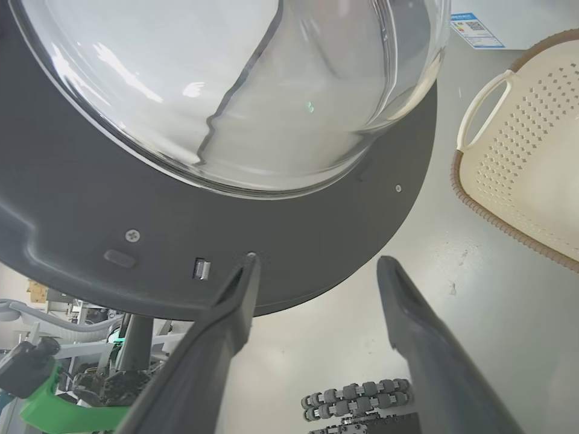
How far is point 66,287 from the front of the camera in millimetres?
157

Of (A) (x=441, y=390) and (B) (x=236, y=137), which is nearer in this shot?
(A) (x=441, y=390)

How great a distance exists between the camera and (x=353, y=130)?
0.220m

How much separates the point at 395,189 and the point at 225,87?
0.207m

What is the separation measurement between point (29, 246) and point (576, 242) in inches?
22.88

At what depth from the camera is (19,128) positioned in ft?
0.514

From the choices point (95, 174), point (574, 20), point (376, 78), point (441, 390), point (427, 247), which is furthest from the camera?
point (427, 247)

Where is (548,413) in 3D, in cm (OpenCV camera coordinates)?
(36.7, 27.8, 36.0)

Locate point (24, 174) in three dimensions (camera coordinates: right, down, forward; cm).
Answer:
(-13.1, -2.1, 15.3)

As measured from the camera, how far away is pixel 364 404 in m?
0.447

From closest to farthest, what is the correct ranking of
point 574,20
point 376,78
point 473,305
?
1. point 376,78
2. point 574,20
3. point 473,305

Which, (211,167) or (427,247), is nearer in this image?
(211,167)

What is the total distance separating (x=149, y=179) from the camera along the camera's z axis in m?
0.181

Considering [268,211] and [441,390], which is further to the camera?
[268,211]

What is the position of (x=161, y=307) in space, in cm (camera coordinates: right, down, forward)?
(-7.3, 5.2, 17.0)

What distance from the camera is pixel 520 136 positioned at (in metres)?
0.451

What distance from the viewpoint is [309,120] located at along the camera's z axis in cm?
19.7

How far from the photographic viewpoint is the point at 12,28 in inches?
6.56

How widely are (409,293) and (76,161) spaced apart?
6.98 inches

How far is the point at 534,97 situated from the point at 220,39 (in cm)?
47.8

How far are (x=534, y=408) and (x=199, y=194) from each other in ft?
1.766

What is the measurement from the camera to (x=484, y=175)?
45.3 centimetres

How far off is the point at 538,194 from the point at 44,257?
605mm
